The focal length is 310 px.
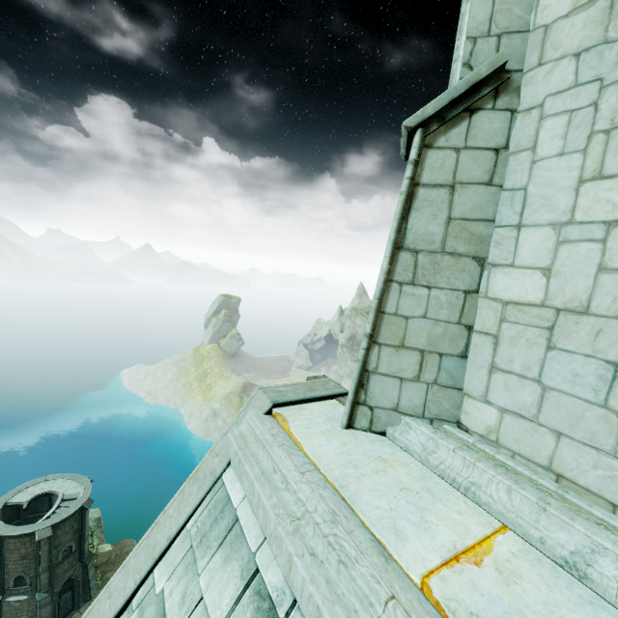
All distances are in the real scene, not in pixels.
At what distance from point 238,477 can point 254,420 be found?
653 mm

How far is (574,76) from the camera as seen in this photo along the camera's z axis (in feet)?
8.54

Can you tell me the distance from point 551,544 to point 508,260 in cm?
232

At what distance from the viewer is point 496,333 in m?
3.10

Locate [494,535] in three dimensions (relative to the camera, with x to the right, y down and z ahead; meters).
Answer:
(1.45, 1.76, 2.40)

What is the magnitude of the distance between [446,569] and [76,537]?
37.3 meters

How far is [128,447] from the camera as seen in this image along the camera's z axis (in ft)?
214

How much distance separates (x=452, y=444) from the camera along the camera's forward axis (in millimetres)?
3074

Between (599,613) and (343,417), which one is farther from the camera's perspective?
(343,417)

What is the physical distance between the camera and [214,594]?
9.55 ft

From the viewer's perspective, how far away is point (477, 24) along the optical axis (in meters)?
3.00

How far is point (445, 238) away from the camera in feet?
10.7

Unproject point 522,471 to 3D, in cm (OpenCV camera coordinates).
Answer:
(192, 146, 278)

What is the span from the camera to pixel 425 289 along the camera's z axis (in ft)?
11.1

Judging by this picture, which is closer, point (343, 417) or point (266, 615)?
point (266, 615)

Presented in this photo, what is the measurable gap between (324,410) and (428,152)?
10.9ft

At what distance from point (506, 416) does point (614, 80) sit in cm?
291

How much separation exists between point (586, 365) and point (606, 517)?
1.11 metres

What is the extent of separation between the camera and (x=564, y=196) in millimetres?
2639

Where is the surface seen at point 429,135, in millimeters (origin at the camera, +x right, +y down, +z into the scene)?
(1245, -1796, 3201)

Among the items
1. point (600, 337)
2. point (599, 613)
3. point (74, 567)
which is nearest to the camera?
point (599, 613)

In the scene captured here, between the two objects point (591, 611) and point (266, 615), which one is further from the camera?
point (266, 615)

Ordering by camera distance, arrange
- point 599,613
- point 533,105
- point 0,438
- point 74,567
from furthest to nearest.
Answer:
point 0,438, point 74,567, point 533,105, point 599,613
